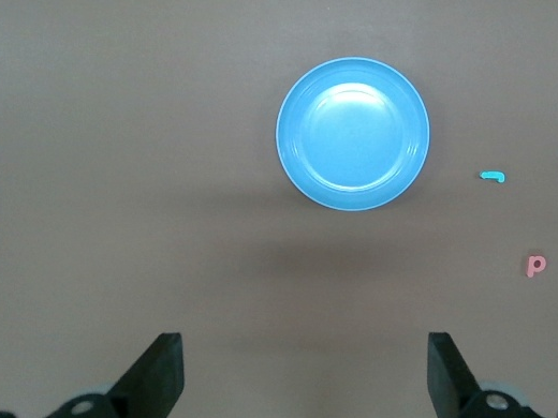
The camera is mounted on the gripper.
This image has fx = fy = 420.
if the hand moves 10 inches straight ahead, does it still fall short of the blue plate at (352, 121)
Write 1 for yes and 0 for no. 1
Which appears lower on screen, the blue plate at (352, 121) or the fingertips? In the photo, the fingertips appear lower than the blue plate at (352, 121).
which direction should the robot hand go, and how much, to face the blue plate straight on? Roughly 1.4 inches to the right and 4.4 inches up.
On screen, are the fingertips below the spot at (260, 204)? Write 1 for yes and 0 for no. 1.
